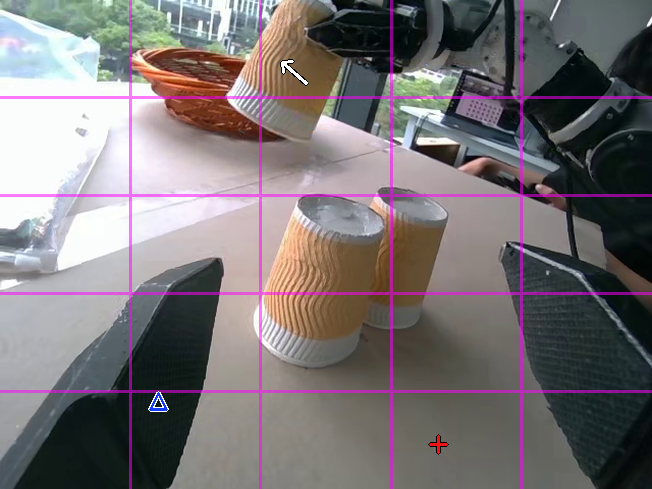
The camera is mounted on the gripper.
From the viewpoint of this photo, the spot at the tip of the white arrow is 295 millimeters away.
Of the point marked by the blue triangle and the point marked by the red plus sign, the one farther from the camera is the point marked by the red plus sign.
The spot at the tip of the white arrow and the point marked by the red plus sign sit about 270 millimeters from each other.
